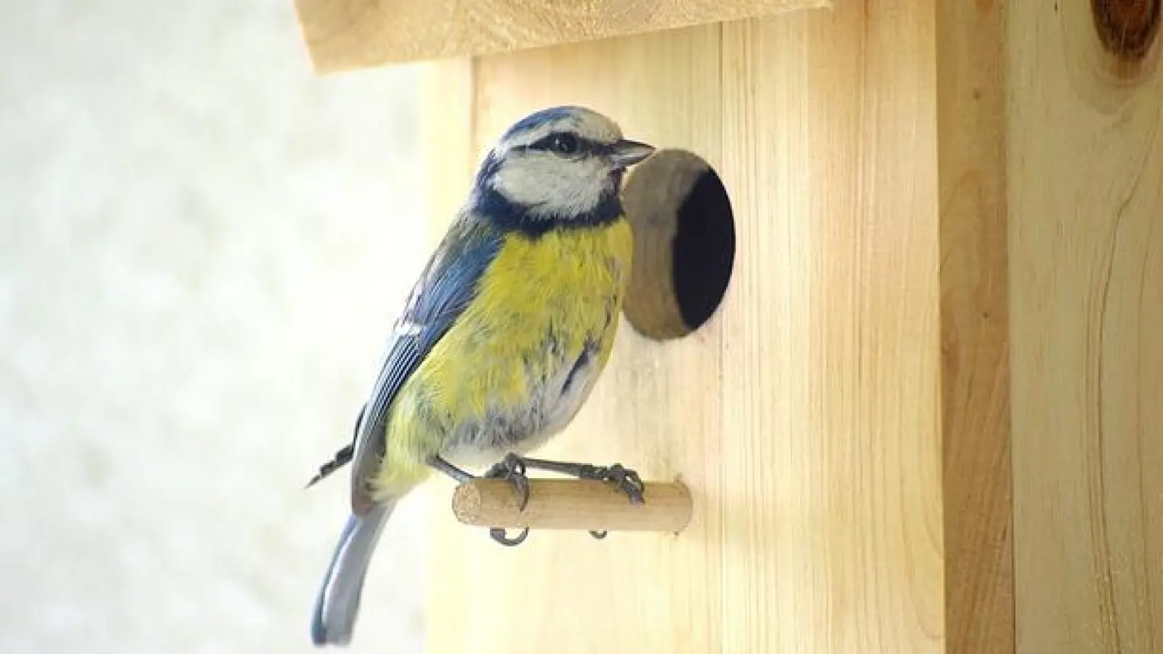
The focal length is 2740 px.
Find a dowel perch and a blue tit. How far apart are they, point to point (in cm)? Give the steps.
Dowel perch: at (573, 506), depth ≈ 48.5 cm
Blue tit: at (494, 336), depth ≈ 50.1 cm
Offset across the image ≈ 3.4 cm
Depth offset = 50.1 - 48.5 = 1.6 cm
Straight-line distance = √(offset across the image² + depth offset²) = √(3.4² + 1.6²) = 3.8 cm
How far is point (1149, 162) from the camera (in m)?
0.477
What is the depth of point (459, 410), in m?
0.506
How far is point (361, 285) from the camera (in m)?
0.663
